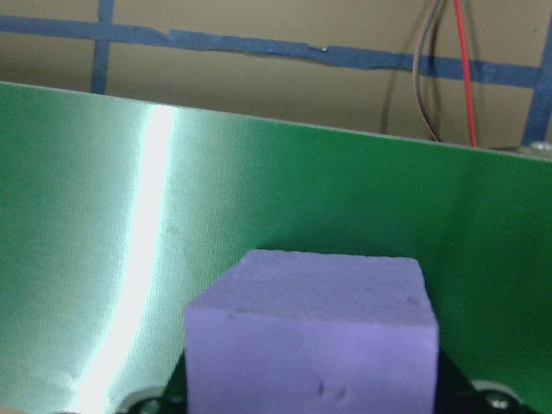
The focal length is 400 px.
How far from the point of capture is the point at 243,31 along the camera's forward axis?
214mm

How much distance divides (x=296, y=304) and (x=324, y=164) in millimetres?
58

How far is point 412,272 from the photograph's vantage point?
128 millimetres

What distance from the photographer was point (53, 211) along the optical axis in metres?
0.170

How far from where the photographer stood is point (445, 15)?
193 mm

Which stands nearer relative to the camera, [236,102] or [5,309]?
[5,309]

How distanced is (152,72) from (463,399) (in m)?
0.215

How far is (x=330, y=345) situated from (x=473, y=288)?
0.228ft

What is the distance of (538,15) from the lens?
0.605 feet

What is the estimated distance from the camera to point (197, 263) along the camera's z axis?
159 millimetres

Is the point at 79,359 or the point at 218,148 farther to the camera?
the point at 79,359

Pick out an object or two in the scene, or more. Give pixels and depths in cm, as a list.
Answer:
- block (310,331): 9.6 cm

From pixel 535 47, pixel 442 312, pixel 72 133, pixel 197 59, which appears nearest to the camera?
pixel 442 312

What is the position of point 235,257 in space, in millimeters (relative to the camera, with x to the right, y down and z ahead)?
(-17, 20, 155)

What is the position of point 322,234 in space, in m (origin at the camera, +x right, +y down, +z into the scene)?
(0.016, 0.010, 0.147)

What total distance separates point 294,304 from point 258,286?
0.015 metres

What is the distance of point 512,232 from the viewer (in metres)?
0.133

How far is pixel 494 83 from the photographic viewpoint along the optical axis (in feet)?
0.629
